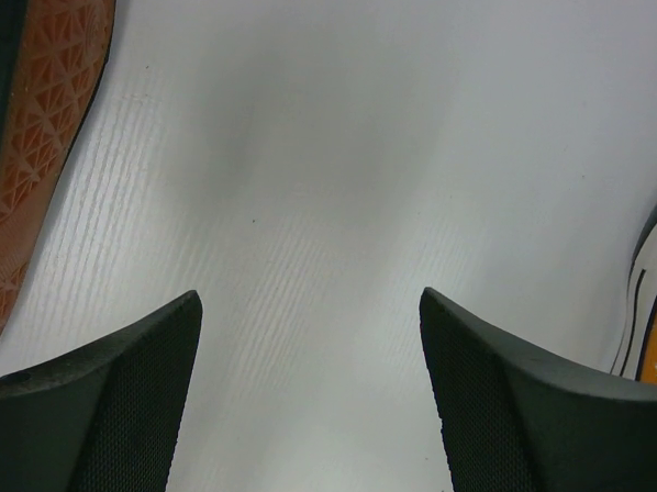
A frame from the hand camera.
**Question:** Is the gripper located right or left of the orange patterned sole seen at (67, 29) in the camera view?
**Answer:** right

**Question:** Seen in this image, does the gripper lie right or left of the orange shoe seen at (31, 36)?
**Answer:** right

